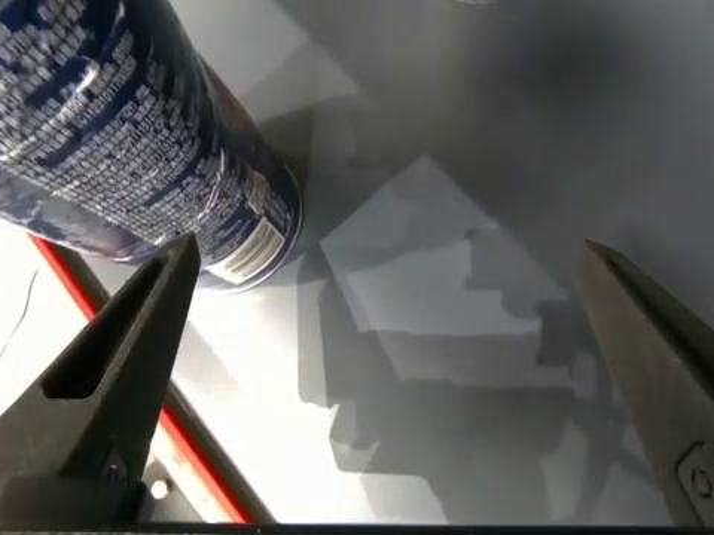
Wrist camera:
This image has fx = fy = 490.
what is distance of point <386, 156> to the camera 21 cm or so.
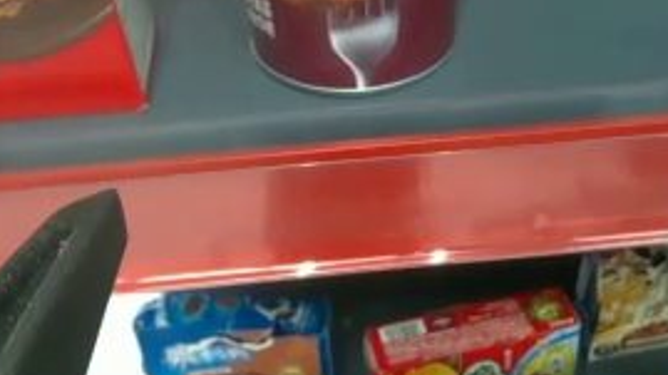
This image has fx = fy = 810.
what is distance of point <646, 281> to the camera 54 cm or so.
